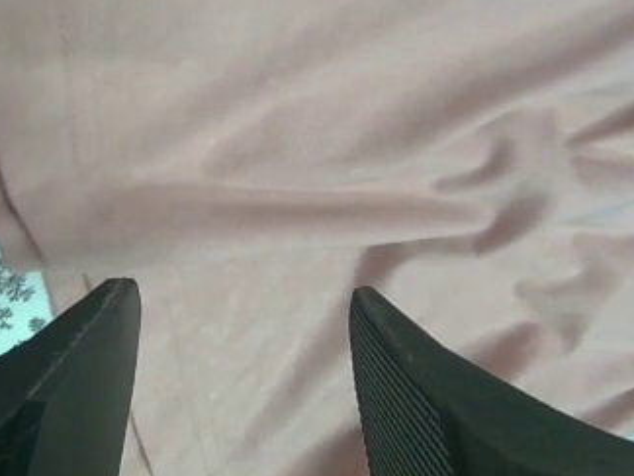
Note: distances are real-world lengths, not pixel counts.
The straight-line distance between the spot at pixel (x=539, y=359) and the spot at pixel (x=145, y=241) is 21 centimetres.
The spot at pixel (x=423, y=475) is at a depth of 9 centimetres.
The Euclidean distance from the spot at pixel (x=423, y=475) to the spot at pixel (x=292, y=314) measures 18 centimetres.
